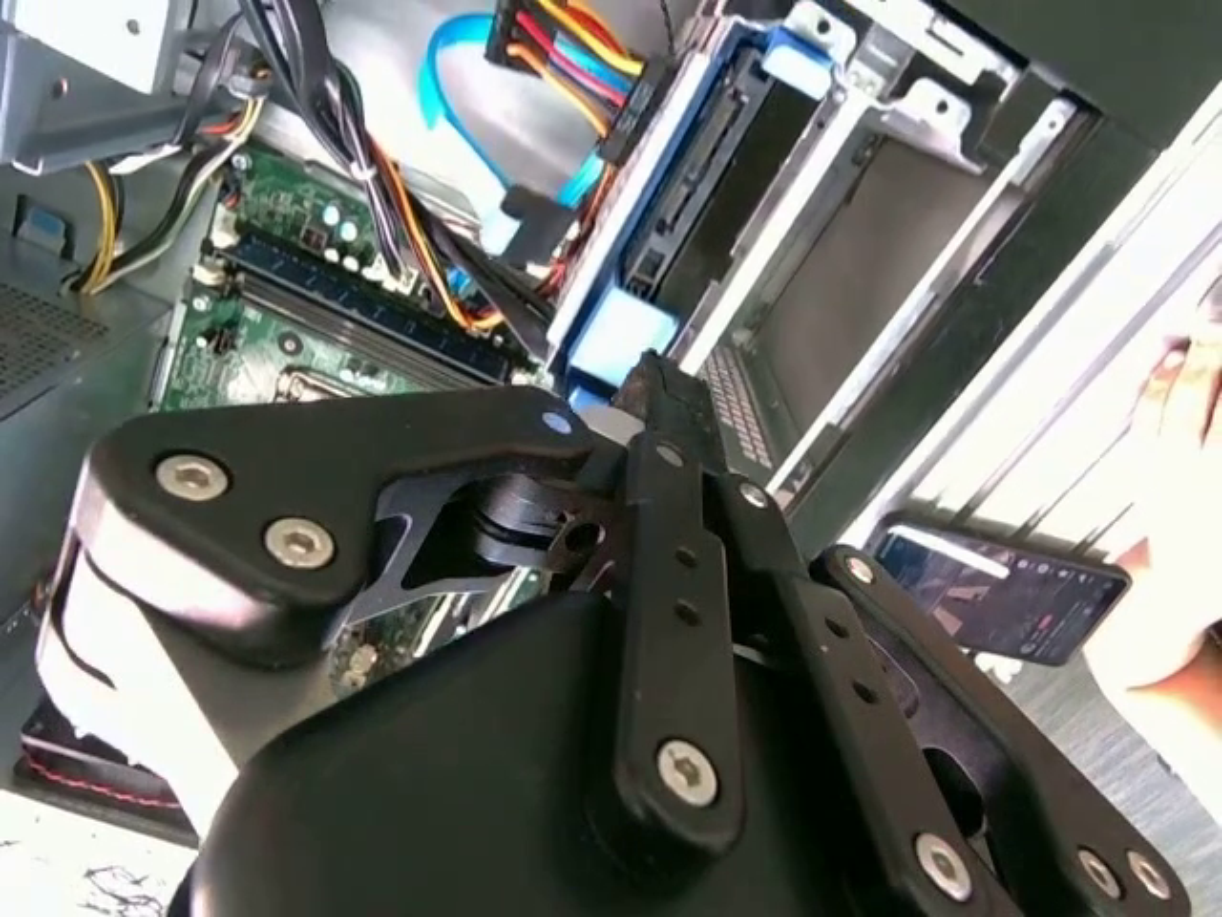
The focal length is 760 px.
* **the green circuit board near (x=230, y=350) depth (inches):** 14.5
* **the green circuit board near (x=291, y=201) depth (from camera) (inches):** 13.2
